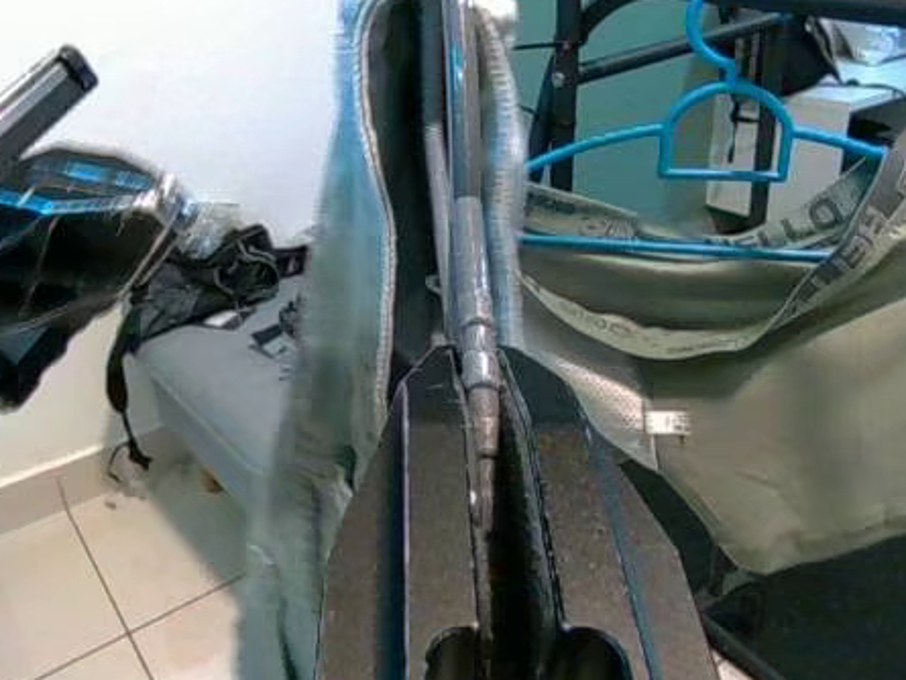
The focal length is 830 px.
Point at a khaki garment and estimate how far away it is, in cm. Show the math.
Pixel: (805, 400)
Edges: (762, 230), (845, 550)
Size in pixels = √((845 - 762)² + (550 - 230)²) = 331 px
Real size ≈ 19.5 cm
Depth = focal length · real size / size in pixels = 830 · 19.5 / 331 = 48.9 cm
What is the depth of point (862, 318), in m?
0.478
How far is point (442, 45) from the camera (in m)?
0.120
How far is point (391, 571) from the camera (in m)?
0.069
